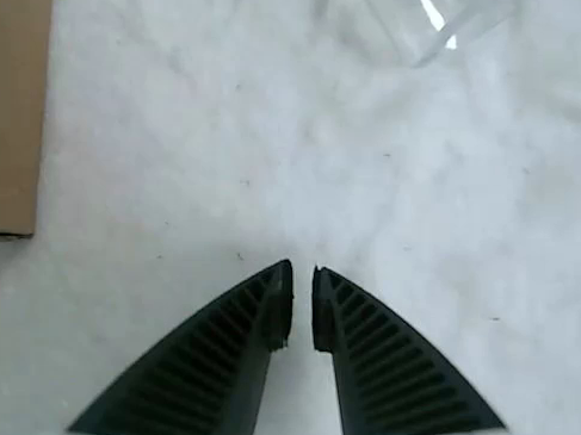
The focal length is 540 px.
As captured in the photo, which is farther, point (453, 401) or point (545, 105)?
point (545, 105)

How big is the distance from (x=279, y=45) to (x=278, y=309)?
97 mm

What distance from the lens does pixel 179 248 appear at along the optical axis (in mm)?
175

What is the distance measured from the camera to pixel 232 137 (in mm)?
179

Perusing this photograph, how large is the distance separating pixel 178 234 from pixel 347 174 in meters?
0.06

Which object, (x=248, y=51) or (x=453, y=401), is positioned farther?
(x=248, y=51)

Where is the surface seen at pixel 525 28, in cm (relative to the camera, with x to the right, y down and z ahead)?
(8.4, -6.8, 18.8)

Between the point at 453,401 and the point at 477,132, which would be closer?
the point at 453,401

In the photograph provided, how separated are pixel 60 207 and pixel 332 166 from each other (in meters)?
0.09

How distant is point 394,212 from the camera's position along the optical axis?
7.13 inches

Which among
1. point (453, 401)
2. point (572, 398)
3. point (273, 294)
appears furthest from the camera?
point (572, 398)

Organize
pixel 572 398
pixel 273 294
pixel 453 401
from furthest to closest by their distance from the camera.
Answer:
pixel 572 398 → pixel 273 294 → pixel 453 401

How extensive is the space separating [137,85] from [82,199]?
0.04 meters

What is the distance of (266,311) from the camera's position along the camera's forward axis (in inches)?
4.81

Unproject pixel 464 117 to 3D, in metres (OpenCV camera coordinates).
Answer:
(0.061, -0.035, 0.185)

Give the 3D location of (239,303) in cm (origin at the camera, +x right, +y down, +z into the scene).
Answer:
(-1.2, 2.0, 12.3)

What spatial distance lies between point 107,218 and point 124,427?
0.10 meters

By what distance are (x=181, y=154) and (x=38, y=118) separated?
0.04 meters

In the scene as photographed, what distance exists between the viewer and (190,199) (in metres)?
0.18

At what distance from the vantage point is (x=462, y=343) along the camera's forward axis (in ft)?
0.58

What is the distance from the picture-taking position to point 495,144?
7.23 inches

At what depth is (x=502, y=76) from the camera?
0.613 feet

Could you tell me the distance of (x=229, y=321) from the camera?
11.7 centimetres
